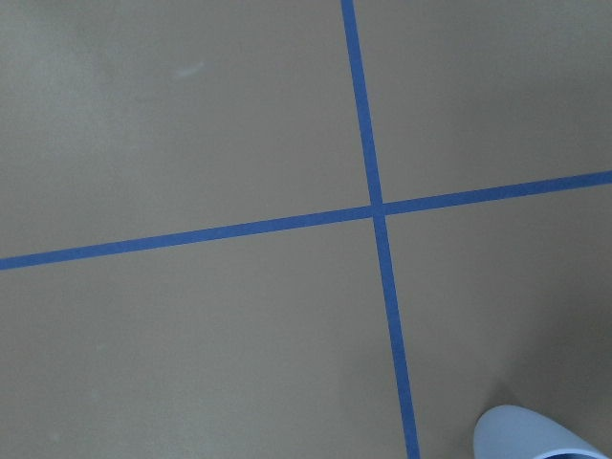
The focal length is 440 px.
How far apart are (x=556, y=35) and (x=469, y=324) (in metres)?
0.241

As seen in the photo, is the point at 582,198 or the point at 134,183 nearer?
the point at 582,198

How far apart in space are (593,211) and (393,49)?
0.205 metres

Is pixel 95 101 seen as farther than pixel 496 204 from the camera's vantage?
Yes

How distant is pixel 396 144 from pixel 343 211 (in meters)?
0.069

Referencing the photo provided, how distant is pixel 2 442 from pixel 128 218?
232 millimetres

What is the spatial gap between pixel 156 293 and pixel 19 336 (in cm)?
13.2

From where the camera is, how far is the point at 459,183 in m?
0.359

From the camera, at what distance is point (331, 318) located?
1.206ft

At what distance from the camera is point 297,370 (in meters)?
0.370

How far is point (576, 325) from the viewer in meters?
0.350

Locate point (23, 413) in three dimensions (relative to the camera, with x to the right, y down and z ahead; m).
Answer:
(-0.251, 0.161, 0.392)

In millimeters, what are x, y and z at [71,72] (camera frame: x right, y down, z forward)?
(-207, -141, 391)

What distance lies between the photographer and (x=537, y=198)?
353mm

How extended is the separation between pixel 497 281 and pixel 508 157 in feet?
0.327

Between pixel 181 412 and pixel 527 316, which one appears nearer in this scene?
pixel 527 316

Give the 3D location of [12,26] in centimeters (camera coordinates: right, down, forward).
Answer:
(-26.4, -18.5, 39.7)

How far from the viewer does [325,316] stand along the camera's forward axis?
36.8cm

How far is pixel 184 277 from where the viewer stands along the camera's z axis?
1.245 ft

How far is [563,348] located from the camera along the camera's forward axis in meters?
0.350

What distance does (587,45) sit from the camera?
35.1 centimetres
